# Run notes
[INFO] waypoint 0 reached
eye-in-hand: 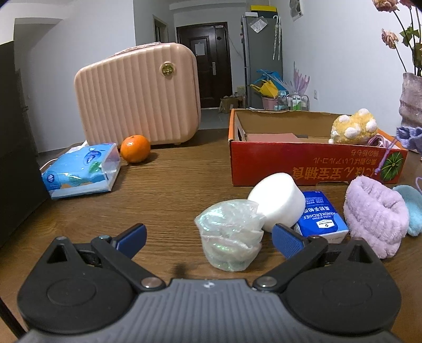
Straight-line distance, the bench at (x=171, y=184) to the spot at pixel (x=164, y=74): 230mm.
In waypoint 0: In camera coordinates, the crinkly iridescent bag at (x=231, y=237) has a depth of 145mm.
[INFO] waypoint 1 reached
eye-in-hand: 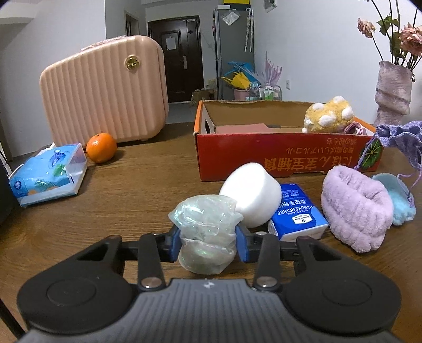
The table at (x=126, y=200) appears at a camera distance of 248mm.
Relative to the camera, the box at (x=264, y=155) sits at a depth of 250mm.
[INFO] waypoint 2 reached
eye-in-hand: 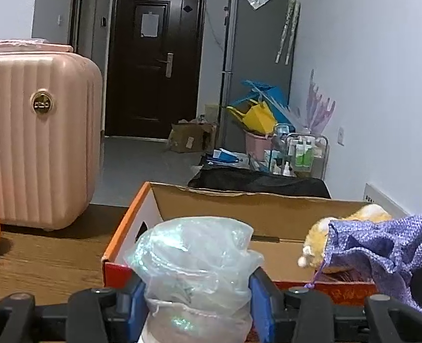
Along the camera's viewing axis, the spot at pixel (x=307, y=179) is 1242mm out.
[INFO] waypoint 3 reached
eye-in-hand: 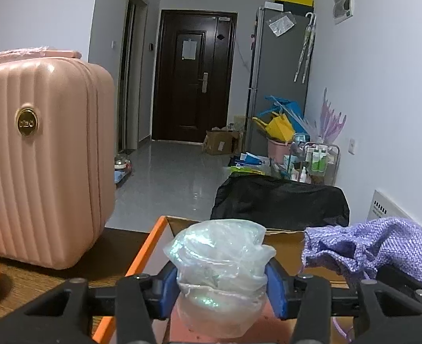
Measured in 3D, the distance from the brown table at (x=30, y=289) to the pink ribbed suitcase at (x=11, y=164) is 137mm.
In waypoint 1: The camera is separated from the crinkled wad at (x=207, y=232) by 125mm.
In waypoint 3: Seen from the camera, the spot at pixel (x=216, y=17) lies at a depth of 4056mm.
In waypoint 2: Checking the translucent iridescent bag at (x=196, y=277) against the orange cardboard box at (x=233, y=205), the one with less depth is the translucent iridescent bag.
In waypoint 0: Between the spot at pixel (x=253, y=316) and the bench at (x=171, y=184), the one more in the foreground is the spot at pixel (x=253, y=316).
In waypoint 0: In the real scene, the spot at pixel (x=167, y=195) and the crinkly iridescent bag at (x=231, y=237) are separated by 161mm, point to point.
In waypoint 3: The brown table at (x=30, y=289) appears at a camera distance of 261mm.
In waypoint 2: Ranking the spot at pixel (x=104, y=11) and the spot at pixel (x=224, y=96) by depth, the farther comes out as the spot at pixel (x=104, y=11).
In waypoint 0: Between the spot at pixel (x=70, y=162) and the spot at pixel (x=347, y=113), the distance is 1473mm.
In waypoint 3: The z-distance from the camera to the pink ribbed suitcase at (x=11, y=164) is 246mm.
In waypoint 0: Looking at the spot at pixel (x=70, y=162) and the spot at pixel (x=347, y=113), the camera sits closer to the spot at pixel (x=70, y=162).
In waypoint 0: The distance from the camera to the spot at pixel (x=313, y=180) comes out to 264mm.
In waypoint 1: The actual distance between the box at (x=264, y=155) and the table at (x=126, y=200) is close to 192mm.
